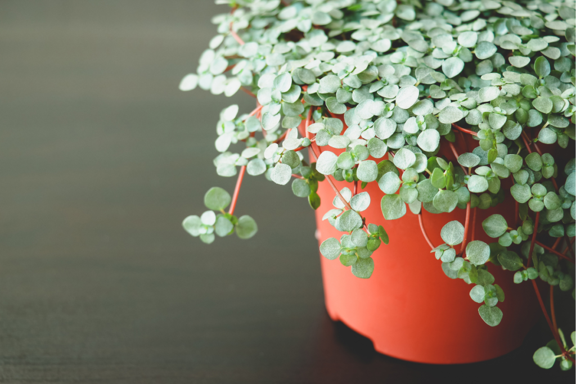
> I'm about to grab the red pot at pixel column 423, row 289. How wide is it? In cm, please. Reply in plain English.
roughly 10.8 centimeters
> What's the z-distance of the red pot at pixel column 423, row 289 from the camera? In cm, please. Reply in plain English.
That's 34.9 centimeters.
